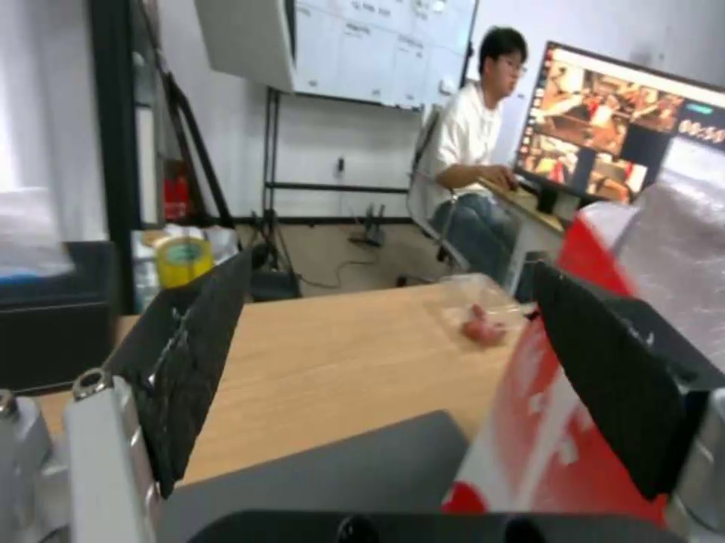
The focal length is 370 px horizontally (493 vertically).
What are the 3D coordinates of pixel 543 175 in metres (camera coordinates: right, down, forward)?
(0.684, -0.282, 1.372)

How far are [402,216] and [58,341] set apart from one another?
3236 millimetres

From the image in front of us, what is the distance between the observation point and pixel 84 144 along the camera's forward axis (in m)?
0.688

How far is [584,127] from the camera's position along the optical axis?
131.7 cm

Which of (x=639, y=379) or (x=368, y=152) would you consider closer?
(x=639, y=379)

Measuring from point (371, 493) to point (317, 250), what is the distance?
8.071 feet

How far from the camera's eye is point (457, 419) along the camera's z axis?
51.9 cm

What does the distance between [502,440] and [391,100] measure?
2.956 meters

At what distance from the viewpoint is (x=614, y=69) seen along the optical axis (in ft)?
4.189

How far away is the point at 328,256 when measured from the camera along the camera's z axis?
2766 mm

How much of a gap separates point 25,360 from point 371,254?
2.582 m

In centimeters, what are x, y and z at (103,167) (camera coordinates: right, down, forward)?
(-43.0, -13.4, 60.2)

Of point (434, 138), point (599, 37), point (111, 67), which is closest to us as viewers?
point (111, 67)

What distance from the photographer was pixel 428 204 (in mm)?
2137

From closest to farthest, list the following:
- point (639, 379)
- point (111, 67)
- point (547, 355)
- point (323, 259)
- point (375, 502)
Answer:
point (639, 379) < point (547, 355) < point (375, 502) < point (111, 67) < point (323, 259)

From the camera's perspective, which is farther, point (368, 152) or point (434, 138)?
point (368, 152)

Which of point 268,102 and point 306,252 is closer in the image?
point 268,102

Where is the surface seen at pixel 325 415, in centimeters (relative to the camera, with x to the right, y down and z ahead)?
(-4.8, 13.7, 47.8)

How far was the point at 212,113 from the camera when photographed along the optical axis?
8.510ft

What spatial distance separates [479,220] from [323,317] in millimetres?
1448

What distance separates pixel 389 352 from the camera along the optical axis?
0.606 metres

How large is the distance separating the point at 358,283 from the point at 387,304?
180.7 cm

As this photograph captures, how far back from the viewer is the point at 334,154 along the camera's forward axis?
3089 mm
